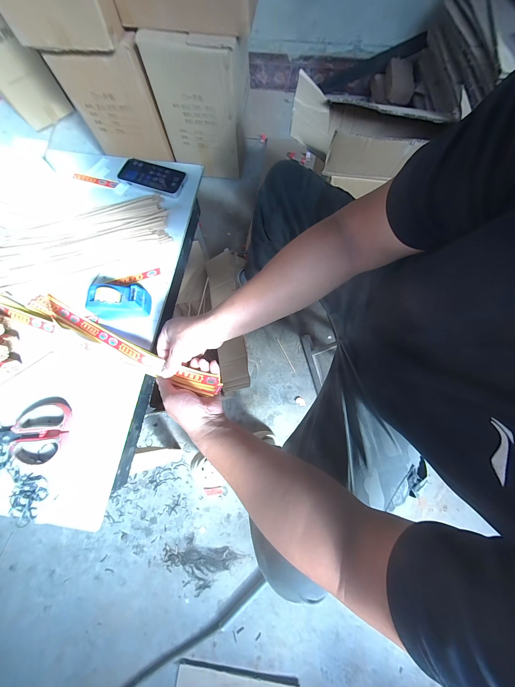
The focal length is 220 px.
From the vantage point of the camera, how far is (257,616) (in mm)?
641

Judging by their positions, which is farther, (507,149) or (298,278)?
(298,278)

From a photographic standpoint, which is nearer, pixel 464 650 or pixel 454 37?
pixel 464 650

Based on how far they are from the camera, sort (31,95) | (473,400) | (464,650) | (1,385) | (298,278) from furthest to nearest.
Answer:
(31,95) → (1,385) → (298,278) → (473,400) → (464,650)

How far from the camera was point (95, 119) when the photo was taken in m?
0.929

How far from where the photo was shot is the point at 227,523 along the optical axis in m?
0.715

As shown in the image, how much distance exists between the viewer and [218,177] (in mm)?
1101

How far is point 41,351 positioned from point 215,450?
15.84 inches

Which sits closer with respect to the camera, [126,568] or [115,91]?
[126,568]

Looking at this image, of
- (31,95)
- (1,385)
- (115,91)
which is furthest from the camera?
(31,95)

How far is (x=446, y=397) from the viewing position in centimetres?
21.0

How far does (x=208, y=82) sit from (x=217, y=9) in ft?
0.501

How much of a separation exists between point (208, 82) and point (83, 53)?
1.338ft

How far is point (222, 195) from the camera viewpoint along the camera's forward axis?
1.045m

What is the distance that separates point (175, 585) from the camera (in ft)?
2.170

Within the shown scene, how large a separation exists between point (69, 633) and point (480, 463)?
3.674 ft

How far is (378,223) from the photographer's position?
9.77 inches

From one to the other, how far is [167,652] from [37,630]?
1.257ft

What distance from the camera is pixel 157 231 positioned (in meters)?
0.489

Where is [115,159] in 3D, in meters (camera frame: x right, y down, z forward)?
(-0.362, -0.468, 0.568)

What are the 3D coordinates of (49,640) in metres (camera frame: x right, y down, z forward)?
(-0.589, 0.844, 0.633)

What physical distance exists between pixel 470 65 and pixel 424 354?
1.243 metres

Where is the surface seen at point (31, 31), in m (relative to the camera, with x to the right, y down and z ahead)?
(-0.716, -0.987, 0.707)
